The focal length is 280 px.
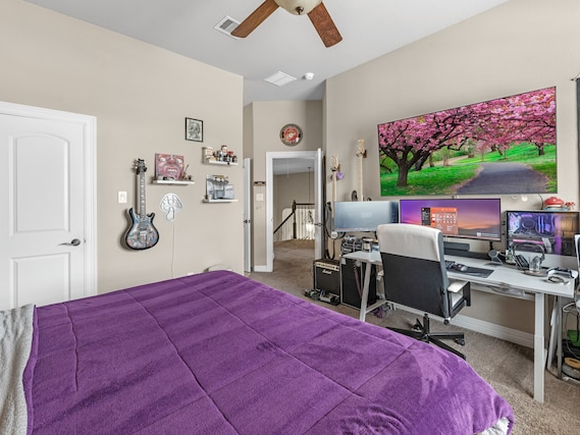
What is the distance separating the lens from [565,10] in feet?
7.10

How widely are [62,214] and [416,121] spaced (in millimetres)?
3488

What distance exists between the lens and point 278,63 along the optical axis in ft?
11.3

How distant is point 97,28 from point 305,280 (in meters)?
3.84

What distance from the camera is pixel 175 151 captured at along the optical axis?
315 cm

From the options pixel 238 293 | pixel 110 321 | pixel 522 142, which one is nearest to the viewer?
pixel 110 321

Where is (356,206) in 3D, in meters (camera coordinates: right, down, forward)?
(0.75, -0.13, 3.20)

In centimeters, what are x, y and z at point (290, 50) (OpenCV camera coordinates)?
(0, -189, 317)

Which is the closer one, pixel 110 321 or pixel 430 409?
pixel 430 409

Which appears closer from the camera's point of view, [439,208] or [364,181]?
[439,208]

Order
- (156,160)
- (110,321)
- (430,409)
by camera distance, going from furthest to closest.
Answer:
(156,160) → (110,321) → (430,409)

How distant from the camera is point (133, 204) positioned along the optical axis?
2874 millimetres

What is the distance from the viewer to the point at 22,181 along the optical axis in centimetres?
230

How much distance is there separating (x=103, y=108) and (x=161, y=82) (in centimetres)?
69

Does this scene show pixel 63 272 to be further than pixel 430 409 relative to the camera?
Yes

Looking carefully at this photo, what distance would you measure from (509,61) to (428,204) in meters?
1.37

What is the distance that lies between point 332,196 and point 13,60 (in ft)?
11.0

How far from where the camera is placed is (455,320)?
108 inches

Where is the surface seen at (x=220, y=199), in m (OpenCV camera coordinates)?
(-0.86, -0.23, 3.48)

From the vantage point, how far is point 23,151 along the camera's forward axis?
7.53 ft

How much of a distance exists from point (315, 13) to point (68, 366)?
228 centimetres

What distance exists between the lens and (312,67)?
3.55 m

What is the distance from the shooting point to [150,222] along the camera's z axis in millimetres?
2933
